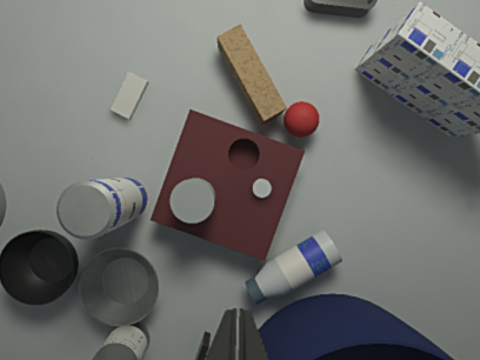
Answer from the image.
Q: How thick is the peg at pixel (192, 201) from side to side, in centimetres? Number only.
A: 5
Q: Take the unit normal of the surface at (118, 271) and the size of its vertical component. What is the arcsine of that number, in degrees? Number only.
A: 90
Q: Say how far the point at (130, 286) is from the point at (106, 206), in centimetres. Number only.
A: 17
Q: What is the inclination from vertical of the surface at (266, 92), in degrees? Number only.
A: 90
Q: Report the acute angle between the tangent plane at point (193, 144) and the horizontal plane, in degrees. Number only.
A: 0
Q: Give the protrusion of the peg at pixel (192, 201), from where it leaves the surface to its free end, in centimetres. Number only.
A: 5
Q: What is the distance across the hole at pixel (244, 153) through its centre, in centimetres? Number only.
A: 4
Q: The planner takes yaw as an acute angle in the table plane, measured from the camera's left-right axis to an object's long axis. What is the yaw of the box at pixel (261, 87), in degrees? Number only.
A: 61
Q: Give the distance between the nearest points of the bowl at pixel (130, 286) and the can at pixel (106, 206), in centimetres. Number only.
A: 3
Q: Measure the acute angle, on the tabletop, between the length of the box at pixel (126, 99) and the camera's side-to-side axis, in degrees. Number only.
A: 63
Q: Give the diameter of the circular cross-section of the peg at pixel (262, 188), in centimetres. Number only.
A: 2
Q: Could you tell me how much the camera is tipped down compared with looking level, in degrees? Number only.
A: 88
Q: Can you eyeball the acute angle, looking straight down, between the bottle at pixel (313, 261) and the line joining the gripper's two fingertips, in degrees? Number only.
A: 31
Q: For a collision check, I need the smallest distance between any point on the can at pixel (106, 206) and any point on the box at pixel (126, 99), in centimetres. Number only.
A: 7
